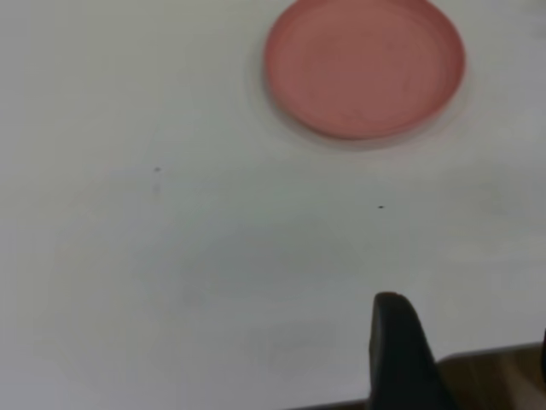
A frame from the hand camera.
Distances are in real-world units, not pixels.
Determine the distance from the spot at pixel (127, 91) to the spot at pixel (487, 162).
Around 35.9 centimetres

Where in the image do you see the plate, and how far from the camera (in centimetres)?
(366, 66), 54.0 centimetres

Length of the straight line joining the spot at pixel (9, 106) and the spot at pixel (405, 140)?
Around 39.6 centimetres

